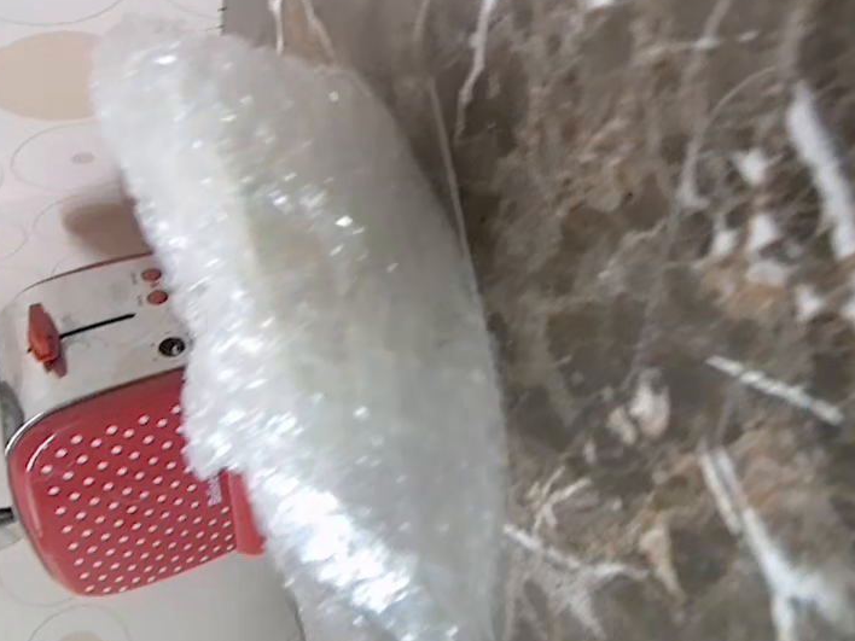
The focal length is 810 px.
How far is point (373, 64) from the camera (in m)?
0.289
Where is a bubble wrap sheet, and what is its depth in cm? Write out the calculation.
Position in the image: (342, 382)
Endpoints: (187, 382), (481, 306)
Span in the image = sqrt((481 - 187)**2 + (382 - 306)**2) = 304 px
Actual span ~ 8.1 cm
Depth = focal length * actual span / span in the image = 810 * 8.1 / 304 = 21.6 cm
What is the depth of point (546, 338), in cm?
21.7
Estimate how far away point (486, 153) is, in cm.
22.5
